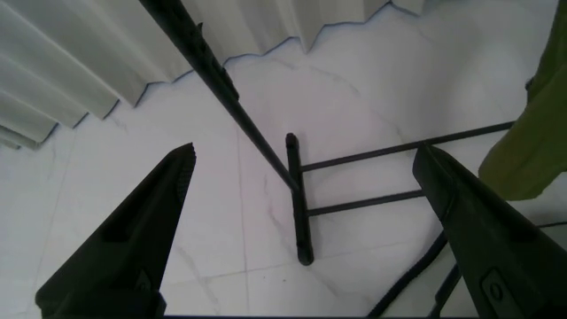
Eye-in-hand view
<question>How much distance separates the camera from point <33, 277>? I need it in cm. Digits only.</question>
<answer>100.3</answer>
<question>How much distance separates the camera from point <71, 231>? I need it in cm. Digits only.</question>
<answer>104.7</answer>
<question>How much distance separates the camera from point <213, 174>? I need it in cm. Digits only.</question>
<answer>97.9</answer>
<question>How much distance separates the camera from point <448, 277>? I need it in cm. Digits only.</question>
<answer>66.4</answer>
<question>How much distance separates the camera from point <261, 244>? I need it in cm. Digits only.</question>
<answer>82.8</answer>
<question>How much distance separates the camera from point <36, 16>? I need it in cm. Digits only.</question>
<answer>87.9</answer>
